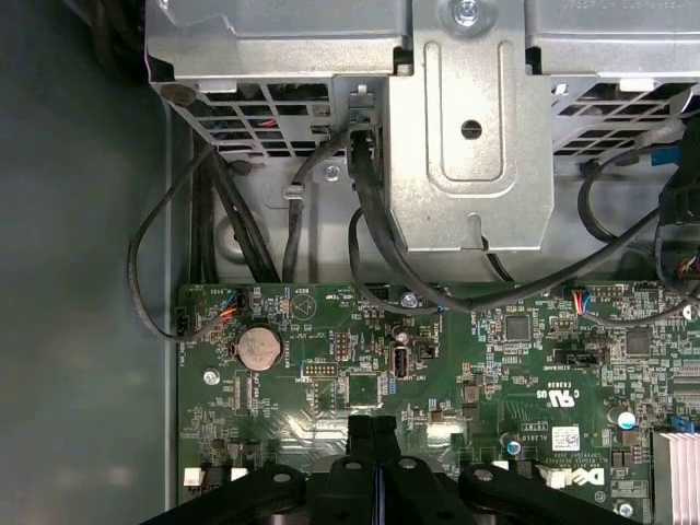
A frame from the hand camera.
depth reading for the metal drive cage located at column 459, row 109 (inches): 5.0
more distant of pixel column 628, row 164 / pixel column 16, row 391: pixel column 628, row 164
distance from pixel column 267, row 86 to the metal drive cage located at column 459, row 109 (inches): 2.4
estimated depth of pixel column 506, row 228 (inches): 5.0
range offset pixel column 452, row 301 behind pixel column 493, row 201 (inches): 2.1
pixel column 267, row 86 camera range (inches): 5.4
